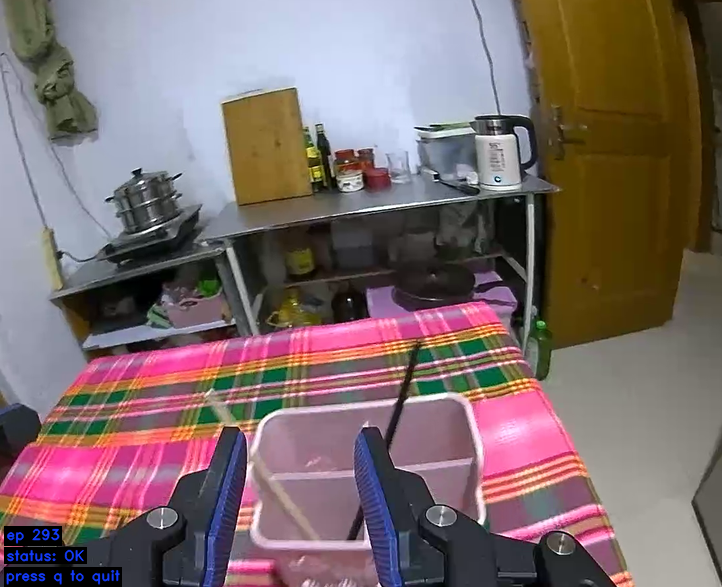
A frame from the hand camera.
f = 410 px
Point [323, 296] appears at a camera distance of 5.8 ft.
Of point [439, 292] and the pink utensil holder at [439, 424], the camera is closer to the pink utensil holder at [439, 424].
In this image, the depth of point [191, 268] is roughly 4.3 ft.
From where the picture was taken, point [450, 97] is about 5.0 ft away.
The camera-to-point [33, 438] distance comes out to 0.4 ft.
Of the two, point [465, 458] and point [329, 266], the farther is point [329, 266].
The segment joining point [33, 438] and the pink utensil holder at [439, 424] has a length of 0.9 ft.
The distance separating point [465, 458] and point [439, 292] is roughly 3.9 ft.
